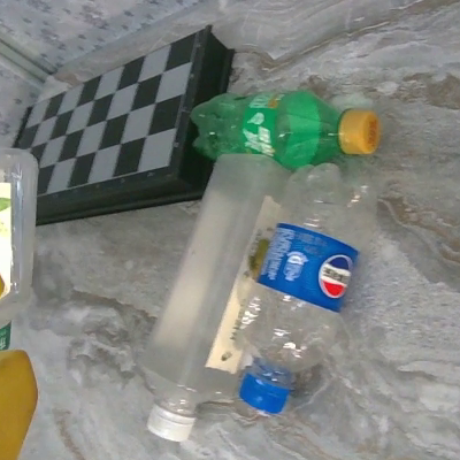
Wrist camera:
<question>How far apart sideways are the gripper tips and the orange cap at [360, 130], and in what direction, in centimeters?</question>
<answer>right 7.3cm</answer>
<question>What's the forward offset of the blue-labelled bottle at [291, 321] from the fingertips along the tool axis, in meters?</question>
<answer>0.141m</answer>
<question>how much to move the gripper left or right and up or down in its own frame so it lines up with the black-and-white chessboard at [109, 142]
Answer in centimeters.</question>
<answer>left 15.2cm; down 7.8cm</answer>
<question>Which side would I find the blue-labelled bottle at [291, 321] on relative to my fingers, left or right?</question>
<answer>right</answer>
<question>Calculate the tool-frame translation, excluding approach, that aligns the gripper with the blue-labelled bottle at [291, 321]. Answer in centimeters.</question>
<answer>right 2.3cm; down 10.6cm</answer>
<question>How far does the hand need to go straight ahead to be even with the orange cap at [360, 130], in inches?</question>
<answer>8.7in</answer>
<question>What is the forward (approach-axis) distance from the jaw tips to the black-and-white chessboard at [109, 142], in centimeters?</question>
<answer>39.7cm</answer>
